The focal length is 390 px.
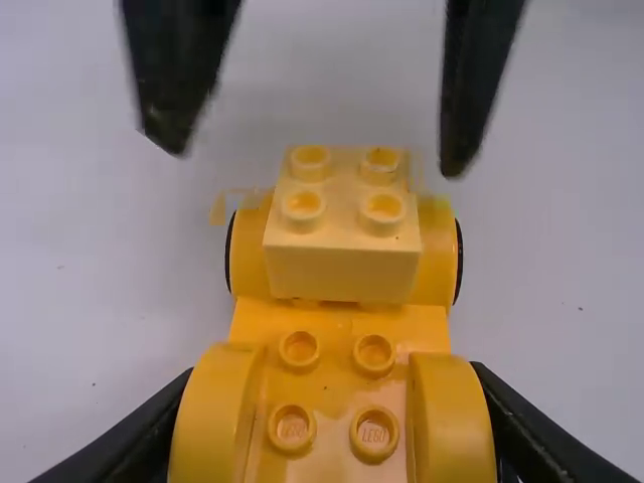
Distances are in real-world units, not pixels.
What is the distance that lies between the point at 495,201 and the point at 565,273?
0.04 m

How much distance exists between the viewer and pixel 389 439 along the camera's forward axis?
81 millimetres

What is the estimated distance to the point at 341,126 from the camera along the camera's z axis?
0.566 ft

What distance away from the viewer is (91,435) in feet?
0.31

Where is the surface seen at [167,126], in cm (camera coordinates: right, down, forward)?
(-3.2, -2.4, 7.8)

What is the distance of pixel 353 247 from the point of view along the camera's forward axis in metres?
0.08

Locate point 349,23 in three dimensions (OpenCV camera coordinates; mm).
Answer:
(11, -135, 237)

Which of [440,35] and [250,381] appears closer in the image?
[250,381]

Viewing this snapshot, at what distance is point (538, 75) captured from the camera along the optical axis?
201 mm

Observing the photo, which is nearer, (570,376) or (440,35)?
(570,376)

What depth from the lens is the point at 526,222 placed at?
0.14 metres

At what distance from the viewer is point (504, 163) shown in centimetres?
15.8

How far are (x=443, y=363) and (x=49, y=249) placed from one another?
12.8 centimetres

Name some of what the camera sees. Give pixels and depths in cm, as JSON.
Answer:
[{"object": "pale yellow block", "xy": [342, 265], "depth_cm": 8.4}]

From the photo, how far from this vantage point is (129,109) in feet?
0.59

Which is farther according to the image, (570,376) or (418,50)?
(418,50)

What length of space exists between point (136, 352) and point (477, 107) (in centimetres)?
10.4

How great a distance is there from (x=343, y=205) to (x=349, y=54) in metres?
0.16
